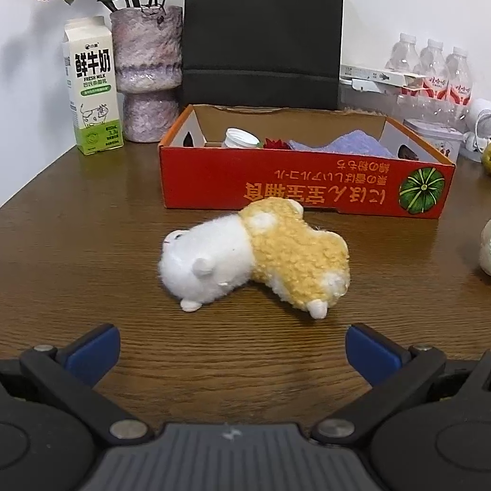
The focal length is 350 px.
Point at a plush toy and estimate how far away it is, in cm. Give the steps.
Position in the image: (265, 242)
Endpoints: (162, 250), (348, 261)
Size in the image = √((348 − 162)² + (261 − 250)²) = 186 px
Actual size ≈ 12.7 cm
Depth = focal length × actual size ÷ size in the image = 350 × 12.7 ÷ 186 = 23.9 cm
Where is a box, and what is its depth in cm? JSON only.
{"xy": [202, 174], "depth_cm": 35.0}
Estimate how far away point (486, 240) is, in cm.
25.7
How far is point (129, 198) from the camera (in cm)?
39.9
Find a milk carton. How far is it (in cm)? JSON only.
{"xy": [88, 50], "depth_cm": 45.9}
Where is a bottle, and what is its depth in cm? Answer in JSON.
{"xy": [431, 65], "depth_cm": 55.0}
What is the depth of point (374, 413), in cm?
6.4
